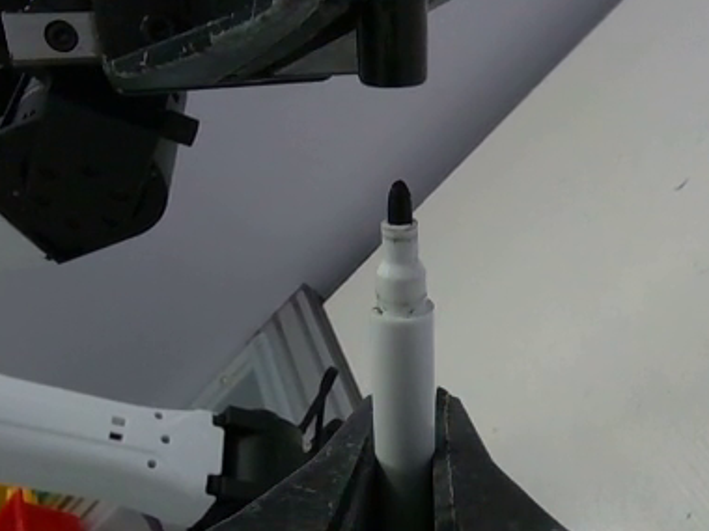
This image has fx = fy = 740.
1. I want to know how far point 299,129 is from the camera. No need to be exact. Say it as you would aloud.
Twenty-eight inches.
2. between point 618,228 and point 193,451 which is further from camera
Point 618,228.
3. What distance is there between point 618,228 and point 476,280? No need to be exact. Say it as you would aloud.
Five inches.
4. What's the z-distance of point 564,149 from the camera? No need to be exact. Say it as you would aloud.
Twenty-five inches.
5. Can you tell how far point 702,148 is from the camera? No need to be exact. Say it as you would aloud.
Twenty inches.
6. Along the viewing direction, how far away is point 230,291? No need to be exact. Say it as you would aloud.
Thirty-one inches.
